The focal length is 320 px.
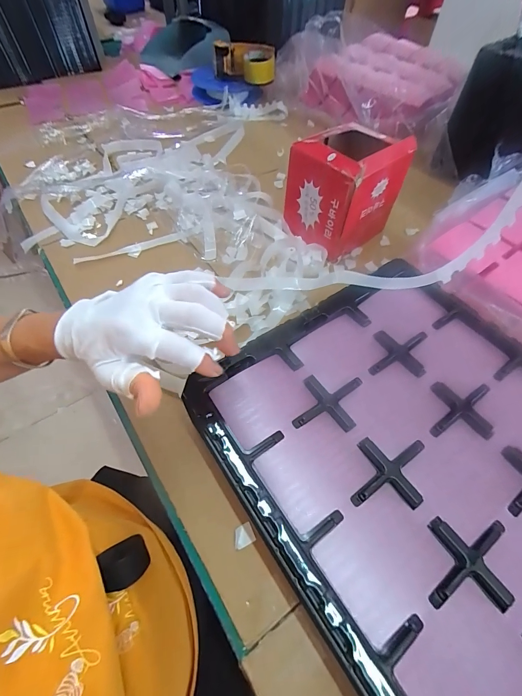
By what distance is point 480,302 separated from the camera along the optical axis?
38.2 cm

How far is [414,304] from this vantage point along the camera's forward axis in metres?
0.388

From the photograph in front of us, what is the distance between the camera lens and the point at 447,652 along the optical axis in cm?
21.7

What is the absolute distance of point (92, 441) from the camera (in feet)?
3.372

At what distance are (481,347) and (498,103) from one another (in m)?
0.629

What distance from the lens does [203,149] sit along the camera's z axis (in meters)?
0.755

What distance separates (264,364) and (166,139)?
2.333 feet

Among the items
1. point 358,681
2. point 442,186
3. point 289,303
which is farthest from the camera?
point 442,186

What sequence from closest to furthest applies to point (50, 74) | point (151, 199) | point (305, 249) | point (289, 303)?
point (289, 303), point (305, 249), point (151, 199), point (50, 74)

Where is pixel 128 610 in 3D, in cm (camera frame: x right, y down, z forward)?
(-10.8, 21.4, 25.8)

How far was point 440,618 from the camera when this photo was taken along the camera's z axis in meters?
0.227

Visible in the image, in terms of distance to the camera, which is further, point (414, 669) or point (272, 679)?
point (272, 679)

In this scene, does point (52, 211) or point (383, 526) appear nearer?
point (383, 526)

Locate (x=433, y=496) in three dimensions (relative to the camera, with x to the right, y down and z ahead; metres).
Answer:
(0.149, 0.128, 0.273)

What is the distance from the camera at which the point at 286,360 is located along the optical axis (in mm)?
345

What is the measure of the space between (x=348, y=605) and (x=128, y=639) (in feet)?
0.573

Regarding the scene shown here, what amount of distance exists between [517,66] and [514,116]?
0.097 m

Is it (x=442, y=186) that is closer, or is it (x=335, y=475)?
(x=335, y=475)

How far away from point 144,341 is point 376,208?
455 millimetres

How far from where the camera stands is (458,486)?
27.7cm

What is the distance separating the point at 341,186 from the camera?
0.440m

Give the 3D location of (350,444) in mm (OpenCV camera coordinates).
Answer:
(85, 91, 298)

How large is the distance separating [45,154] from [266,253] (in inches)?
23.11
